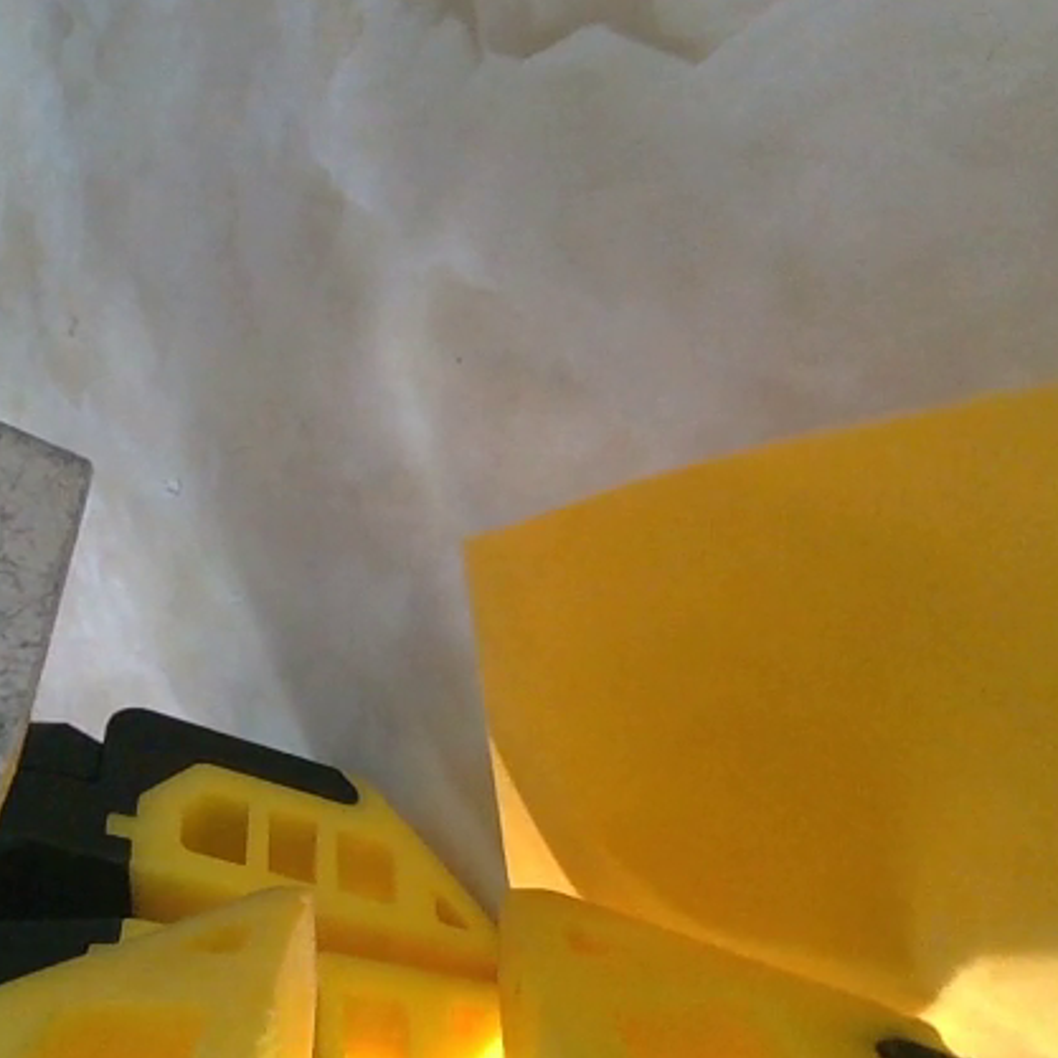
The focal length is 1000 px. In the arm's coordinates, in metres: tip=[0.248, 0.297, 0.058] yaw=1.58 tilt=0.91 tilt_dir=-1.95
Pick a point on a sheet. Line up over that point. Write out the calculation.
Sheet: pixel (861, 701)
Going straight down, the gripper lands at: (694, 810)
Gap right in the picture ≈ 0.019 m
Gap up in the picture ≈ 0.019 m
Picture right, in the arm's axes = (cos(yaw), sin(yaw)) = (cos(1.58), sin(1.58)) = (-0.009, 1.000)
Picture up, in the arm's axes = (-sin(yaw), cos(yaw)) = (-1.000, -0.009)
Move = gap right × picture right + gap up × picture up = 0.019 × (-0.009, 1.000) + 0.019 × (-1.000, -0.009) = (-0.019, 0.019) m
Goal = tip + move = (0.248, 0.297) + (-0.019, 0.019) = (0.229, 0.316) m
Distance to move = √((-0.019)² + 0.019²) = 0.027 m
Already lined up (within 0.02 m)? 0.027 ≥ 0.02, so no
